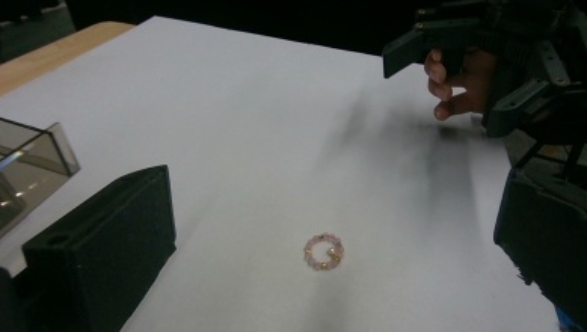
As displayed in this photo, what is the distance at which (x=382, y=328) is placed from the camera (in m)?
0.19

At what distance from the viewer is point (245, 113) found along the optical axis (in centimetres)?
33.8

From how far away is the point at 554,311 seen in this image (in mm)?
202

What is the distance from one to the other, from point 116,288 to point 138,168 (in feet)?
0.74

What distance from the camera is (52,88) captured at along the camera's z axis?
352mm

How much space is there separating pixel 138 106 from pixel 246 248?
207 mm

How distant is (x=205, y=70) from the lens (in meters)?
0.40

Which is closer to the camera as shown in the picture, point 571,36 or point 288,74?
point 571,36

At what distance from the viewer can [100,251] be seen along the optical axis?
2.41 inches

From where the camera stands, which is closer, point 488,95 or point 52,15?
point 488,95

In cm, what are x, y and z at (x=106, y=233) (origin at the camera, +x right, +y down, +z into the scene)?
(-3.6, 1.3, 6.3)

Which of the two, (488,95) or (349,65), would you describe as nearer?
(488,95)

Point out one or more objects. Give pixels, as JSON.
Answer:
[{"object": "ring", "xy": [323, 252]}]

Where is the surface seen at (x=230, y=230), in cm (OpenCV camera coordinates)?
(-4.4, 4.5, 23.2)

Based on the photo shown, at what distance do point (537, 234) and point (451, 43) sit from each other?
0.768ft

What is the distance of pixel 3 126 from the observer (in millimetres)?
155

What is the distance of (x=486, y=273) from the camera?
218 millimetres

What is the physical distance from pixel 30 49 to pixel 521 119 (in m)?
2.15
